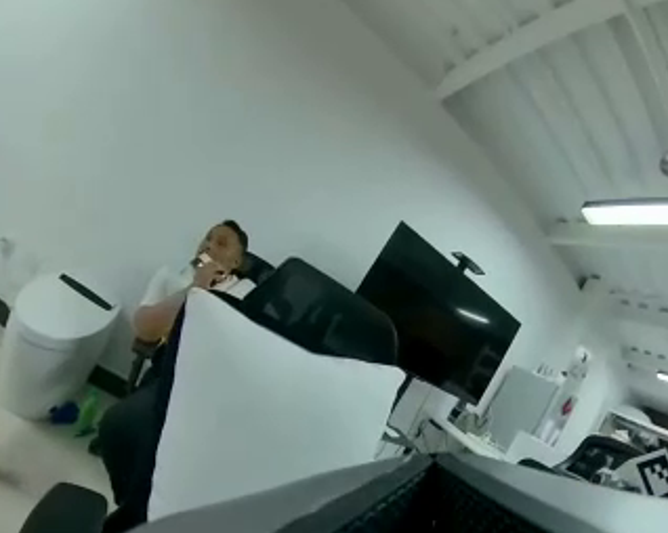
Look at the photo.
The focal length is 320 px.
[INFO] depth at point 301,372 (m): 0.49
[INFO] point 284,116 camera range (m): 1.87
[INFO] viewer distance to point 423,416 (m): 2.22
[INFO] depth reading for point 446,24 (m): 1.71
